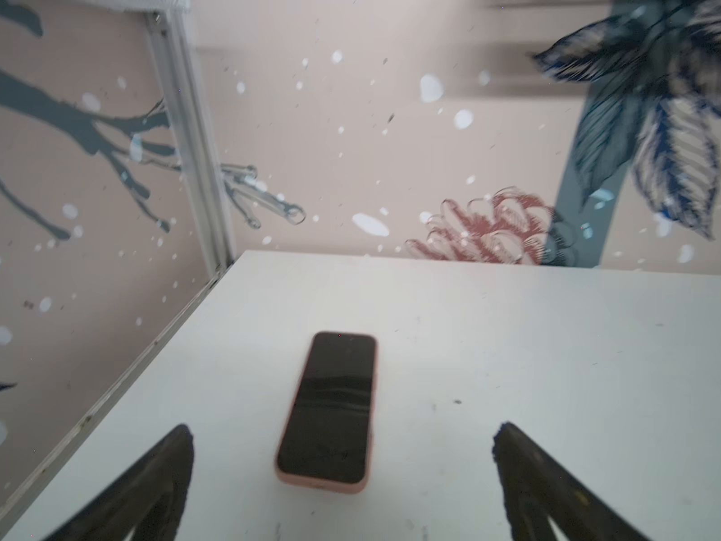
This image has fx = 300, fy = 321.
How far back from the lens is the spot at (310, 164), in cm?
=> 47.8 cm.
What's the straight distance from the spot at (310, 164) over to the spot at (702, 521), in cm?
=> 51.2 cm.
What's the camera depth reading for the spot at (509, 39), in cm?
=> 39.3 cm.
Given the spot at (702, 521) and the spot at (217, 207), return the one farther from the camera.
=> The spot at (217, 207).
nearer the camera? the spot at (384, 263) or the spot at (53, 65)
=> The spot at (53, 65).
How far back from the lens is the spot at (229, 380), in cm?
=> 30.5 cm.
